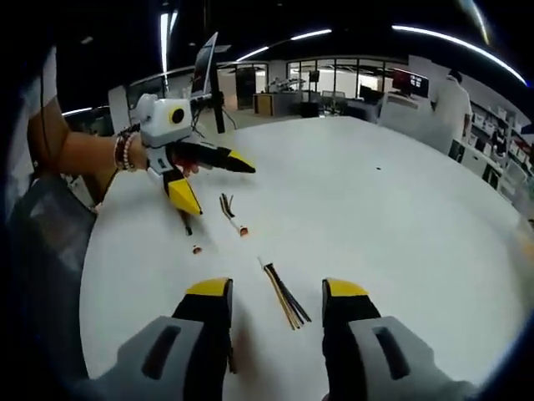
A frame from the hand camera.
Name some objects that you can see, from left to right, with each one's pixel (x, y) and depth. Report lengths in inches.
beaded bracelet: [128, 166]; 8.3 in
bundled black brown wire: [184, 216]; 9.0 in
black monitor: [200, 83]; 19.8 in
bundled black brown wire: [225, 205]; 9.7 in
bundled black brown wire: [296, 315]; 4.9 in
black monitor: [314, 76]; 146.7 in
office chair: [327, 98]; 177.4 in
black monitor: [370, 95]; 137.4 in

